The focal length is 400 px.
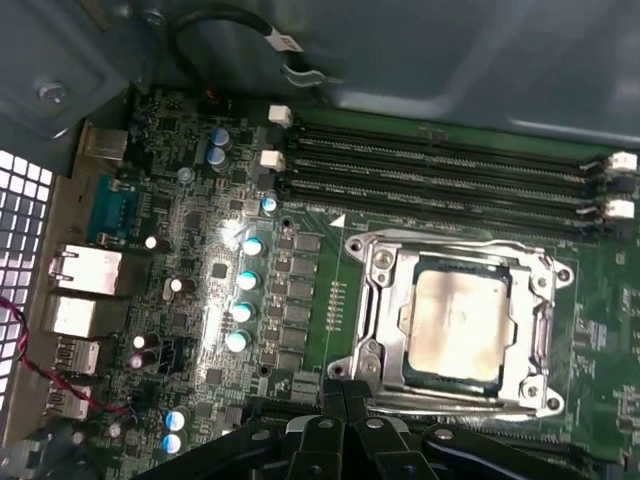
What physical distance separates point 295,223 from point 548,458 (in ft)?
0.49

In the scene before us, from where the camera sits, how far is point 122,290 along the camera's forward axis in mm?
159

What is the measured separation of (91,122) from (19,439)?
0.12 meters

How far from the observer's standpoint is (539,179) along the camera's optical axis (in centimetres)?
18.1

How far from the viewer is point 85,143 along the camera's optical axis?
160mm

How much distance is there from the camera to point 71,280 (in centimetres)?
15.1

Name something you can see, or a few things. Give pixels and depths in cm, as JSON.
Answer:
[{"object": "motherboard", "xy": [251, 331], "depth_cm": 17.7}]

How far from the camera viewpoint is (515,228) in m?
0.18

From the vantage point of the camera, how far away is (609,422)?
17.1 centimetres

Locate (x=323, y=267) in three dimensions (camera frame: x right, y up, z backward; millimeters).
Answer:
(2, -10, -180)

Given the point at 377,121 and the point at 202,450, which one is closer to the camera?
the point at 202,450

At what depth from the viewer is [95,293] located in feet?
0.51

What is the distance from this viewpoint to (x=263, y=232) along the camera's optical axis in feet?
0.60

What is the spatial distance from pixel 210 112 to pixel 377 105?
8.0cm

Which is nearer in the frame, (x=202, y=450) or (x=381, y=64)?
(x=202, y=450)

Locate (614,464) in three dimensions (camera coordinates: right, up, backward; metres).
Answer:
(0.116, -0.086, -0.154)

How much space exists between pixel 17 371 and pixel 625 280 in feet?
0.83

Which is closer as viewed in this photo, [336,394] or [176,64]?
[336,394]
